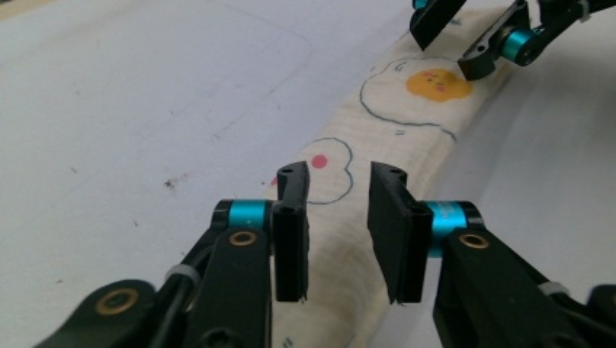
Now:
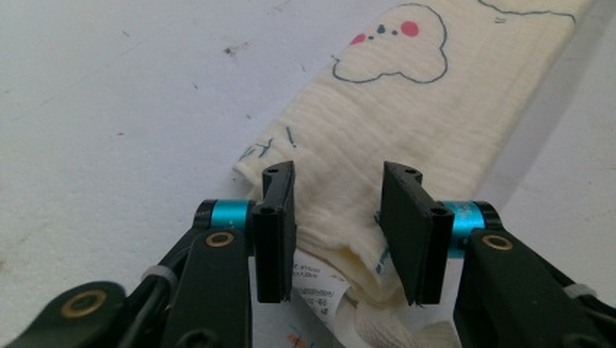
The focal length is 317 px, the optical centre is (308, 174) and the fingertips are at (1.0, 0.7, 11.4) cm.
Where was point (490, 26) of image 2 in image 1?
[391, 139]
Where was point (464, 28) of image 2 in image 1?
[367, 146]
